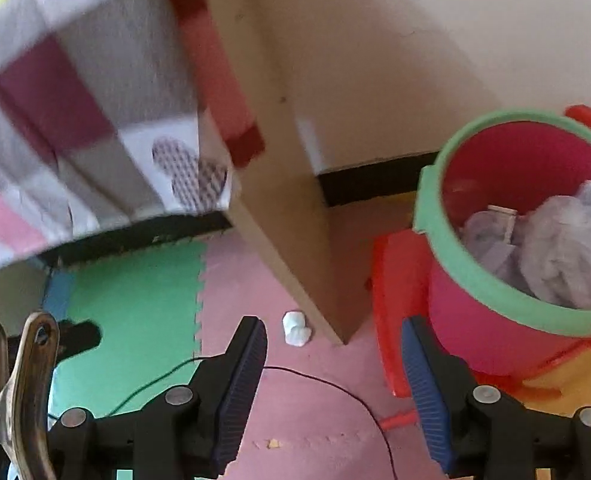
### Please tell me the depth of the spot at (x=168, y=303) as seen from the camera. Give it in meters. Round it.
0.92

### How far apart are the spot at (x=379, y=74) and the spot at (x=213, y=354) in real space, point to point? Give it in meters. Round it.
0.69

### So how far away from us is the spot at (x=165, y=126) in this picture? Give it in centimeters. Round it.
18

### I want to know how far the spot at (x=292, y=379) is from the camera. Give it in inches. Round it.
29

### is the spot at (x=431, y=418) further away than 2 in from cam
Yes

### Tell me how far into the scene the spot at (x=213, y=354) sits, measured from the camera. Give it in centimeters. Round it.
82

